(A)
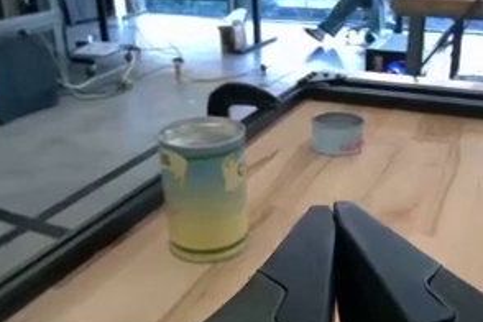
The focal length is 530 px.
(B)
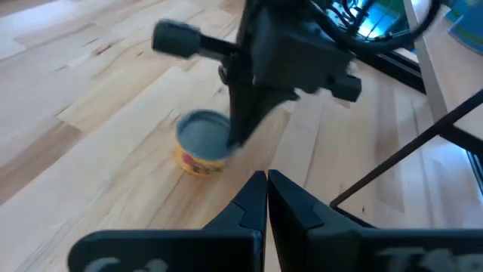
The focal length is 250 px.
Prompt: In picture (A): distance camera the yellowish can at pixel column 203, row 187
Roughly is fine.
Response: approximately 400 mm

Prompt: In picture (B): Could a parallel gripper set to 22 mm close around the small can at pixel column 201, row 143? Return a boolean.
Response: false

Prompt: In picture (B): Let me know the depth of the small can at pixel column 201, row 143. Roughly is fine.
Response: approximately 238 mm

